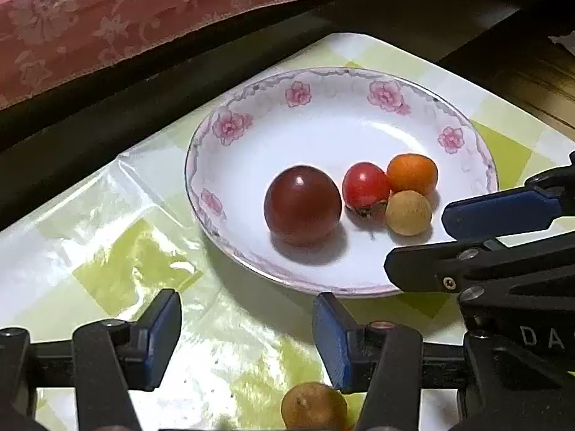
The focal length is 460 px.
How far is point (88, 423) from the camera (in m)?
0.064
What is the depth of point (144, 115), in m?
0.316
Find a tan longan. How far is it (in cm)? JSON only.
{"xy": [409, 213], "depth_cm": 23.9}
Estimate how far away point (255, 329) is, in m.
0.228
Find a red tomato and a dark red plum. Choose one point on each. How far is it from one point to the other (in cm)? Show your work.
Red tomato: at (366, 186), depth ≈ 25.0 cm
Dark red plum: at (303, 205), depth ≈ 23.3 cm
Gap across the image ≈ 3.9 cm
Depth gap = 25.0 - 23.3 = 1.7 cm
Distance = √(gap across the image² + depth gap²) = √(3.9² + 1.7²) = 4.3 cm
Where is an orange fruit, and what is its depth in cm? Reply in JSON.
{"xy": [412, 174], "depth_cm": 24.9}
